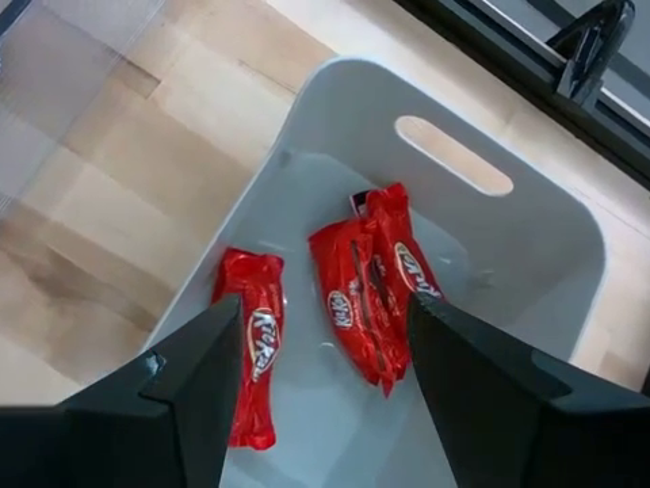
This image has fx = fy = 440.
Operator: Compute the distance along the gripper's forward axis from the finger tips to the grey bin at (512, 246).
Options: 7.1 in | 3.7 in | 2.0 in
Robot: 3.7 in
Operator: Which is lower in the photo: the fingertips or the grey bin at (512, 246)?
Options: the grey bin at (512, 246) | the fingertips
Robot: the fingertips
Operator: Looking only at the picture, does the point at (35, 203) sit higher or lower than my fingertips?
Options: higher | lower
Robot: higher
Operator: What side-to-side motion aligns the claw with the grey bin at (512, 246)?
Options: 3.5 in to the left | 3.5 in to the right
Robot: 3.5 in to the right
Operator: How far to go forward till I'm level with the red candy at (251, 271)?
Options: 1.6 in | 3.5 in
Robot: 3.5 in
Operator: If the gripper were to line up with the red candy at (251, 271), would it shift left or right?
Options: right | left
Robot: left
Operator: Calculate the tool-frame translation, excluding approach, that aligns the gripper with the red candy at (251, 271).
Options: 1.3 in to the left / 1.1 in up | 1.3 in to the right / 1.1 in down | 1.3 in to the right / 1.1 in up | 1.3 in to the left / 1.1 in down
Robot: 1.3 in to the left / 1.1 in down
